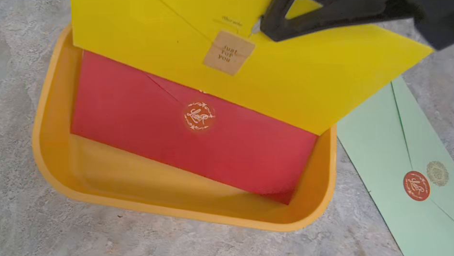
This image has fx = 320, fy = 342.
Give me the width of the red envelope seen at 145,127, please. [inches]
approx. 2.7 in

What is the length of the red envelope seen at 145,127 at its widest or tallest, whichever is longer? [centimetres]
approx. 21.3 cm

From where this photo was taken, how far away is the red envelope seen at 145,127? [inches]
approx. 11.3 in

